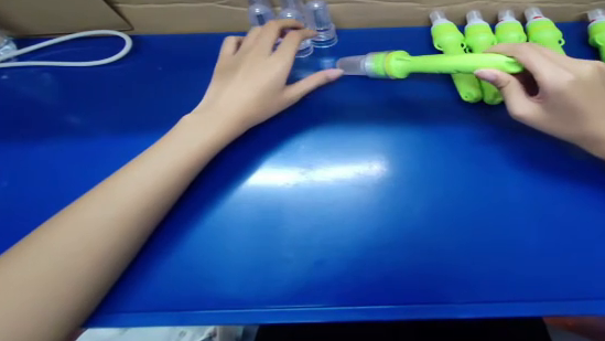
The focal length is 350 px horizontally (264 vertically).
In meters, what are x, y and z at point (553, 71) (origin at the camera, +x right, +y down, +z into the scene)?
(0.171, -0.084, 0.204)

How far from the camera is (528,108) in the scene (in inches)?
9.34

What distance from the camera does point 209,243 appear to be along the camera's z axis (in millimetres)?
300

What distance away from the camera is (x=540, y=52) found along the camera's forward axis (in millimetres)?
211

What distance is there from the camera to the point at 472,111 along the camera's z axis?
12.78 inches

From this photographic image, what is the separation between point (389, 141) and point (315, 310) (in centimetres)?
17.1

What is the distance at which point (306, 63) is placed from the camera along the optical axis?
455 mm

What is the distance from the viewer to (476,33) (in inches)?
13.47

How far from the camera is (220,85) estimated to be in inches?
11.82

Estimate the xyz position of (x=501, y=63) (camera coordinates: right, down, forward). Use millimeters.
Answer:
(153, -103, 234)

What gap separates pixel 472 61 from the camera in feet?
0.815

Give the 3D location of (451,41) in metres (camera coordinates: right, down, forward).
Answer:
(0.169, -0.188, 0.346)

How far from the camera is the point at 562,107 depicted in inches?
8.47
